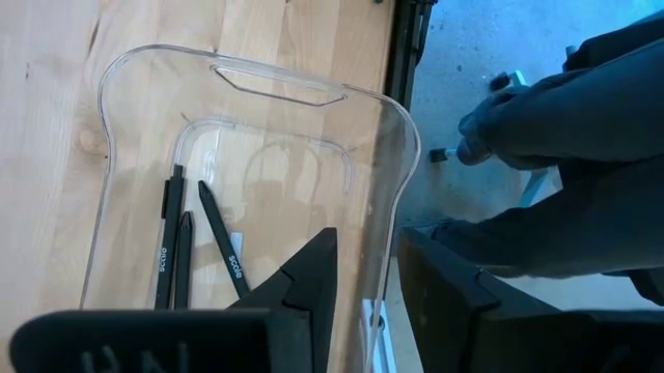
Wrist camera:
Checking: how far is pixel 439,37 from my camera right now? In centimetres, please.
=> 119.0 cm
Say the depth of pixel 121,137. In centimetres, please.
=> 25.8 cm
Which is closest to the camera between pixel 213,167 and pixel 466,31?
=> pixel 213,167
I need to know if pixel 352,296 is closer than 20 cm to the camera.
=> no
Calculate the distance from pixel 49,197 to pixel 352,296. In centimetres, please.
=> 24.9 cm
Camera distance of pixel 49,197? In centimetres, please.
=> 24.6 cm
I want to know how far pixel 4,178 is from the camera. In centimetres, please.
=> 24.0 cm
